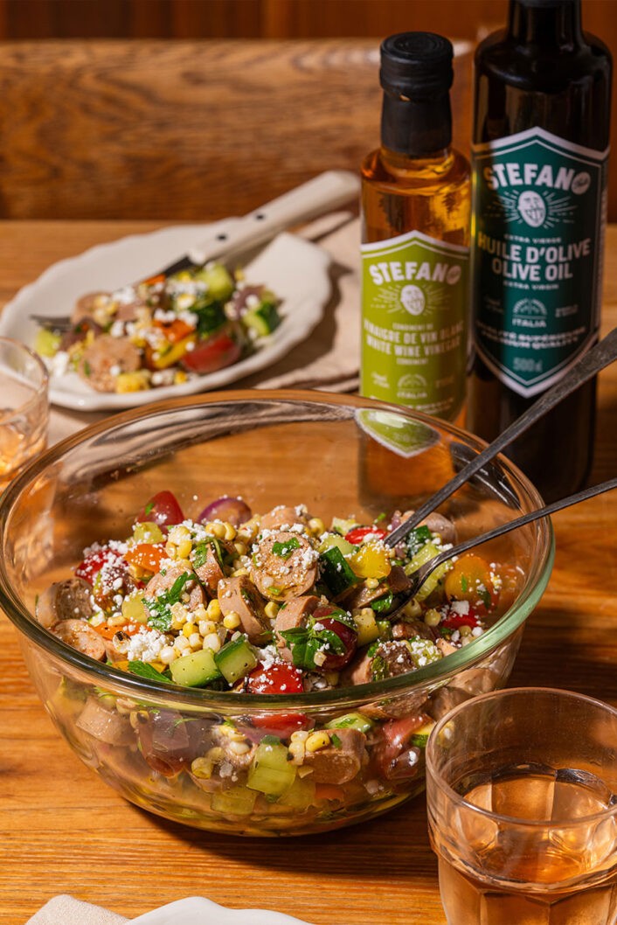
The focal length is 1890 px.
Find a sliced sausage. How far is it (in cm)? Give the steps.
Location: (246, 607)
Endpoints: (226, 578), (266, 641)
Apparent size = sqrt((266 - 226)**2 + (641 - 578)**2) = 75 px
Actual size ~ 3.1 cm
Depth = focal length * actual size / apparent size = 1890 * 3.1 / 75 = 78.1 cm
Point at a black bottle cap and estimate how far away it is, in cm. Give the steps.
Location: (416, 64)
Endpoints: (381, 65), (452, 64)
Apparent size = sqrt((452 - 381)**2 + (65 - 64)**2) = 71 px
Actual size ~ 3.2 cm
Depth = focal length * actual size / apparent size = 1890 * 3.2 / 71 = 85.2 cm
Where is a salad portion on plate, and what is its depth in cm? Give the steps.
Location: (162, 330)
Endpoints: (42, 356), (279, 304)
Apparent size = sqrt((279 - 42)**2 + (356 - 304)**2) = 243 px
Actual size ~ 14.2 cm
Depth = focal length * actual size / apparent size = 1890 * 14.2 / 243 = 110.4 cm
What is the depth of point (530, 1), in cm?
86.1
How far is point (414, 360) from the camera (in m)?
0.928
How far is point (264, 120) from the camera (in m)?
1.408
